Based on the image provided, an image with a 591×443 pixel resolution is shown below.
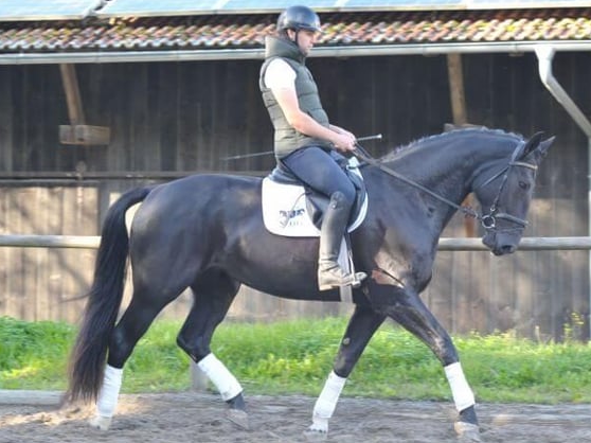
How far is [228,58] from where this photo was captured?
11.6 metres

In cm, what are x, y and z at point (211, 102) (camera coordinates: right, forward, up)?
(-95, 1309, 135)

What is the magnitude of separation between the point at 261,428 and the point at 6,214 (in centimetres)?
697

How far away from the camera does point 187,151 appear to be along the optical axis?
43.2 ft

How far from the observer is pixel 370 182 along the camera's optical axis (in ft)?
24.6

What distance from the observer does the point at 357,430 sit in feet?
24.8

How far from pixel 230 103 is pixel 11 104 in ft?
8.92

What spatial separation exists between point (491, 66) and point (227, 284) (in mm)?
5294

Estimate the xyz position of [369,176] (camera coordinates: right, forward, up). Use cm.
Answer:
(48, 754, 30)

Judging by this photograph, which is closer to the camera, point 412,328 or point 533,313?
point 412,328

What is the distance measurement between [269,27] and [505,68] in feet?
8.31

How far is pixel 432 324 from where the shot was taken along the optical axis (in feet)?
23.5

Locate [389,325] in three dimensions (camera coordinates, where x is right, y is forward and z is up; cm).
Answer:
(93, 1136, -103)

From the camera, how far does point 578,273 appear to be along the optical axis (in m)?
11.9

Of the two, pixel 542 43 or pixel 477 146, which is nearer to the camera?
pixel 477 146

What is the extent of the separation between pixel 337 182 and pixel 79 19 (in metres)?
6.44

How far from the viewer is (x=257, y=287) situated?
25.2 ft

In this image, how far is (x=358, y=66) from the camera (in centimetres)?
1263

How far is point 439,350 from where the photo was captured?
7158mm

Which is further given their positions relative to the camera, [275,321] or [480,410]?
[275,321]

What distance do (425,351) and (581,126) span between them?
11.4ft
